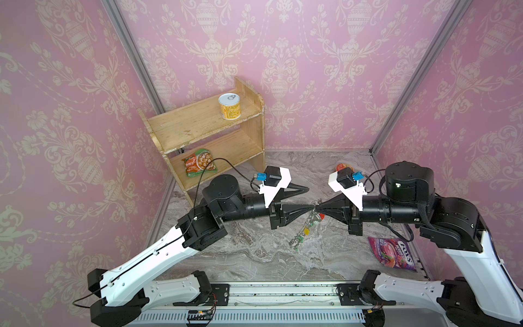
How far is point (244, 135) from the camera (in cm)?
101.3
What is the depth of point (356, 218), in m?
0.404
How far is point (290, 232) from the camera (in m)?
0.904
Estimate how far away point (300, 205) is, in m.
0.437
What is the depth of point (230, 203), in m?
0.391
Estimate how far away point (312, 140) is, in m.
1.207
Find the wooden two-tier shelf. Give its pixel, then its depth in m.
(202, 141), 0.689 m
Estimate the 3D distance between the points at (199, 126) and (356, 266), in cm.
81.8
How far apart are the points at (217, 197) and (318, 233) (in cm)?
65.9
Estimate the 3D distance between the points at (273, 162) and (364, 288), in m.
0.736
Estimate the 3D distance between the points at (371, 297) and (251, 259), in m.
0.443
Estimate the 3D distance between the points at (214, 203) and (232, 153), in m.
0.567
